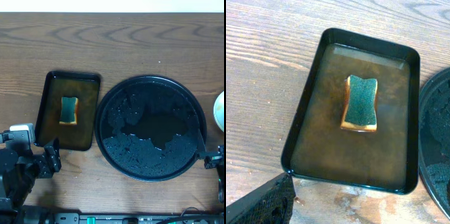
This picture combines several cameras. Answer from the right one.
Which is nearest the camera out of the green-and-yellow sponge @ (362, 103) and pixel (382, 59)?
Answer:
The green-and-yellow sponge @ (362, 103).
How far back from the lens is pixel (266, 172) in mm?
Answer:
300 mm.
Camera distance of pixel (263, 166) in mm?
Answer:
303 mm.
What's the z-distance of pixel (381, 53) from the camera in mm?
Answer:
400 mm.
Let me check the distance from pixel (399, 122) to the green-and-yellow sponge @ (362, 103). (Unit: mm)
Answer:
78 mm.
